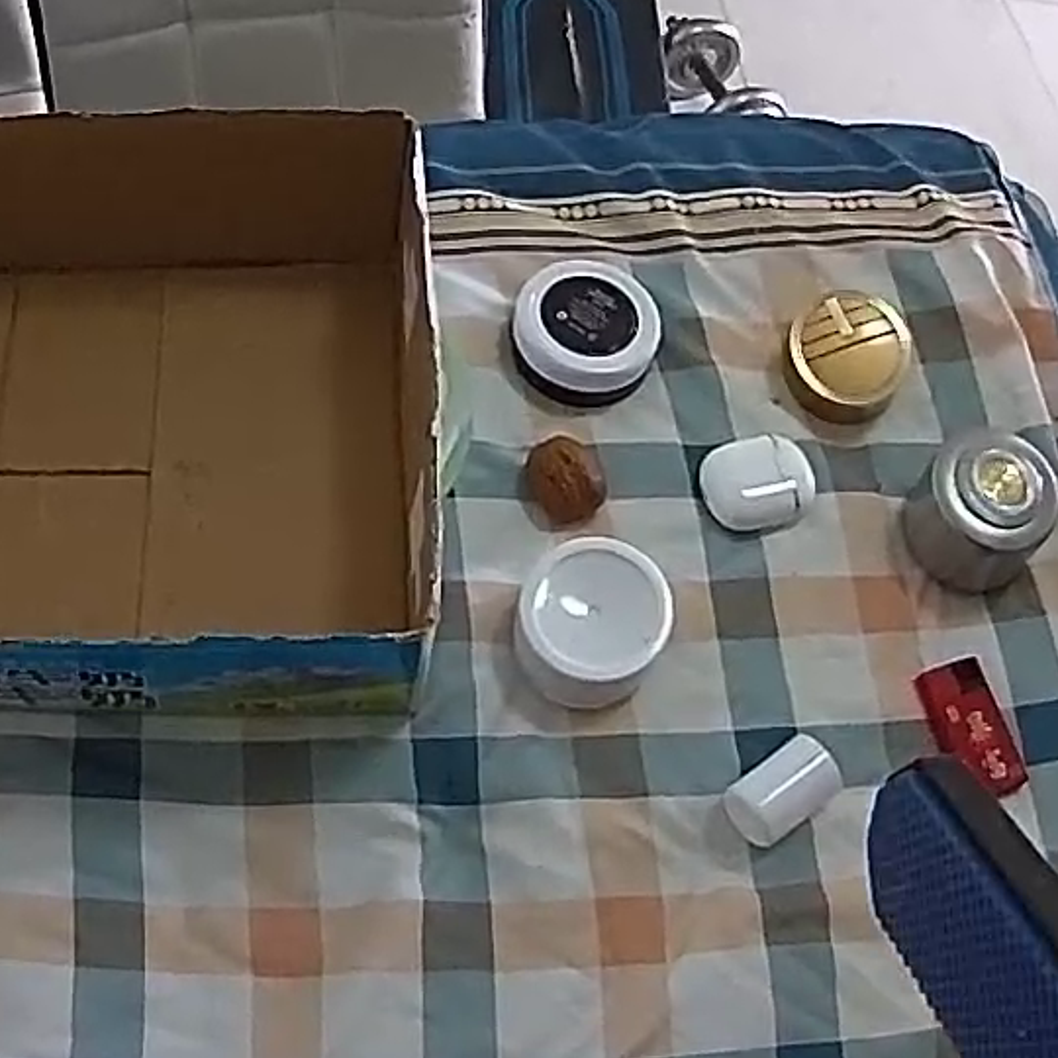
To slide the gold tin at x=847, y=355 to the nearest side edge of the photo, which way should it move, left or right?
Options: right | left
right

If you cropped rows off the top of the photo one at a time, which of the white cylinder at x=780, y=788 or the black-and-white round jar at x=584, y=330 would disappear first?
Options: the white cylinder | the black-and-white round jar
the black-and-white round jar

